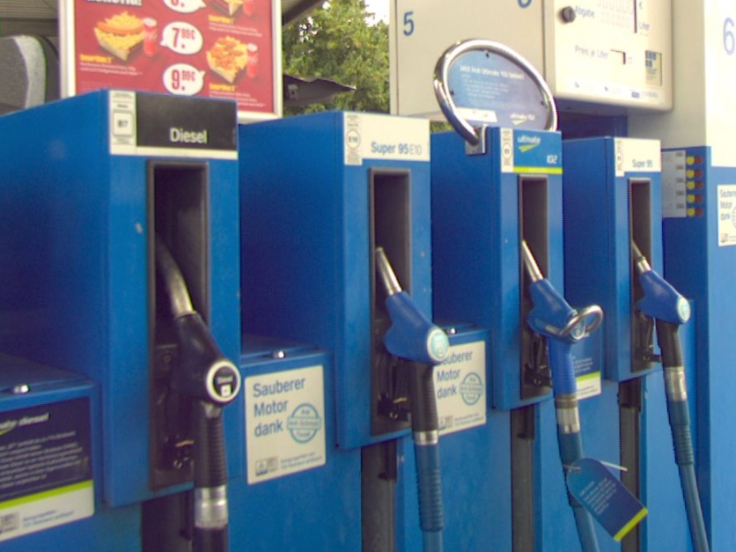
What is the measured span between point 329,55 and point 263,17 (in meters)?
0.13

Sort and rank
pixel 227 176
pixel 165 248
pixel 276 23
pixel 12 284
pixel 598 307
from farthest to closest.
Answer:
pixel 598 307, pixel 12 284, pixel 165 248, pixel 276 23, pixel 227 176

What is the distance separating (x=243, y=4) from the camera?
1.53 m

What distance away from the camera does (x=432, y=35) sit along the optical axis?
7.00 ft

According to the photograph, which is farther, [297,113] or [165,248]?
[165,248]

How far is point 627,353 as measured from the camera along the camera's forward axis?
32.2 ft

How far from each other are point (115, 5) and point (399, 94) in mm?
515

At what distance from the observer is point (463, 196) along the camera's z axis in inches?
72.6

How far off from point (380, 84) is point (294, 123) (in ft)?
0.70

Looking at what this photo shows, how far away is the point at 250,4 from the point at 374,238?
1.89ft

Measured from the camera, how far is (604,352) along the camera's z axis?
10010 mm

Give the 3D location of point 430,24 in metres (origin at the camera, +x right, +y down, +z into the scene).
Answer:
(0.16, -0.62, 2.20)

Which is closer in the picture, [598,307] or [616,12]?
[616,12]

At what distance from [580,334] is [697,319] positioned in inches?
102

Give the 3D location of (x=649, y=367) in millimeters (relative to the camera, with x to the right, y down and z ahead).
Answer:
(2849, 885, 8996)

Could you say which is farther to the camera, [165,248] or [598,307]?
[598,307]

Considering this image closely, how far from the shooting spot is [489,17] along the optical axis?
1977mm

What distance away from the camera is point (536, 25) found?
1.86 m

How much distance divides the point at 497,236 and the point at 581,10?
0.64 meters

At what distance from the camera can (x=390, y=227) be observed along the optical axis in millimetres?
2002

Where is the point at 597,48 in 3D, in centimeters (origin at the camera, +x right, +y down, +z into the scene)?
(54, -52, 205)

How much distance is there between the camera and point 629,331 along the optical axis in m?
11.5

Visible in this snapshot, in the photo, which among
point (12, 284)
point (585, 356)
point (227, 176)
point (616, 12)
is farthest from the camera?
point (585, 356)
